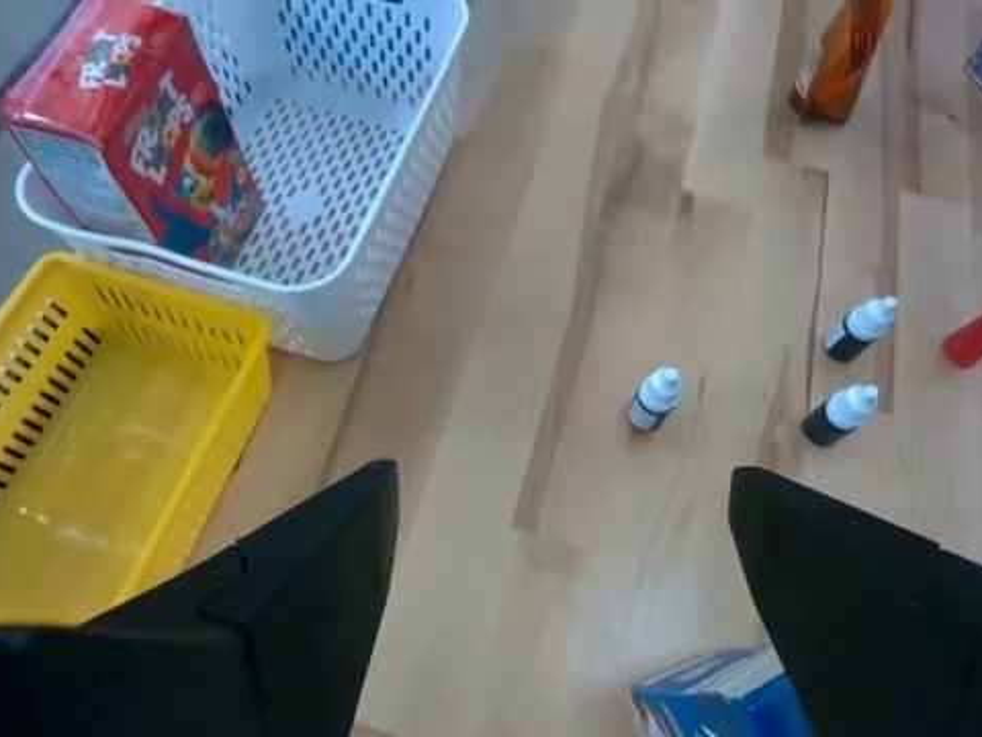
So is the box seen at <113, 113> closer to the fingertips, or the yellow bin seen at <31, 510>? Reply in plain English.
Of the box seen at <113, 113> and the yellow bin, the one with less distance to the fingertips is the box.
